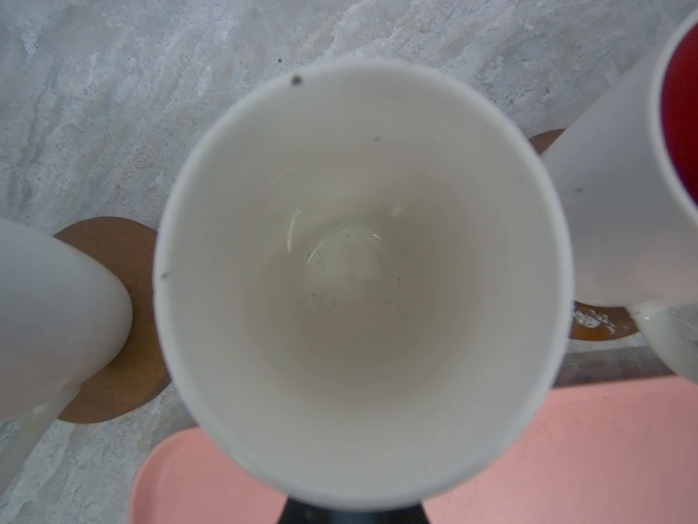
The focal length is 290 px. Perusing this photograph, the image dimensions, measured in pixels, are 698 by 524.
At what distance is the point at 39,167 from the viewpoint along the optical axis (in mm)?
193

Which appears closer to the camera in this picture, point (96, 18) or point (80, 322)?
point (80, 322)

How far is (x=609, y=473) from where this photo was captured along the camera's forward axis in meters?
0.143

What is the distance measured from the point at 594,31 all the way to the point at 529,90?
54 millimetres

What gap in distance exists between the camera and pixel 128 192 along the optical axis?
0.186 m

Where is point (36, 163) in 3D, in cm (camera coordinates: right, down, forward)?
(-20.7, -6.1, 19.3)

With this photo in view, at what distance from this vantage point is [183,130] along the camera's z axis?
0.625 ft

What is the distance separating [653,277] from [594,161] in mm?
40

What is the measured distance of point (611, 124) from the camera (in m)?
0.088

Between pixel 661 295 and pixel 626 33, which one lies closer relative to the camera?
pixel 661 295

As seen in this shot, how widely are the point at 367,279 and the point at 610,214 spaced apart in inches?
3.65

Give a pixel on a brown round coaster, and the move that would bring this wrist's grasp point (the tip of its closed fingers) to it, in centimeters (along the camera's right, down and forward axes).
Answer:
(122, 362), offset (-12.3, 0.0, 6.5)

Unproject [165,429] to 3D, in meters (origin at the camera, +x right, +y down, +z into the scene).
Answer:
(-0.103, 0.088, 0.163)

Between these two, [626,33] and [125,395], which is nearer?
[125,395]

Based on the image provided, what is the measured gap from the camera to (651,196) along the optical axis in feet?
0.262

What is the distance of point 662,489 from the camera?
0.141 m

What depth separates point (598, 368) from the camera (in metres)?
0.152

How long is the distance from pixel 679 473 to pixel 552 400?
64 millimetres
